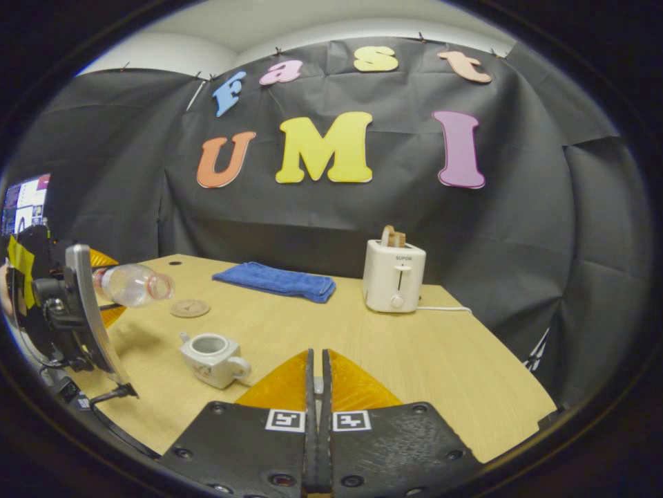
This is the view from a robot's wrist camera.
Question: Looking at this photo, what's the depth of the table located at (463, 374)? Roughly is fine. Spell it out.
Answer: twenty-three centimetres

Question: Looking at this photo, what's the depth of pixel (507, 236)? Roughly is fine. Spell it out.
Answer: fifty-two centimetres

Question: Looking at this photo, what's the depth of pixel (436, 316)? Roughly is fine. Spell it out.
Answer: forty-five centimetres

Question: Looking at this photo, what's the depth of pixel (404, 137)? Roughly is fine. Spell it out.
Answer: fifty-nine centimetres

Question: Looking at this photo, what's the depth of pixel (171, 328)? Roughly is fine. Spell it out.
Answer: twenty-nine centimetres

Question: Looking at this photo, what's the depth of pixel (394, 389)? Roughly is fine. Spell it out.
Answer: twenty-two centimetres

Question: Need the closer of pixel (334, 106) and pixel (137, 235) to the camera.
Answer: pixel (334, 106)

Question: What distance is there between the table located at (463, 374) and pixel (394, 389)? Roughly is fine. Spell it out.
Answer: twelve centimetres

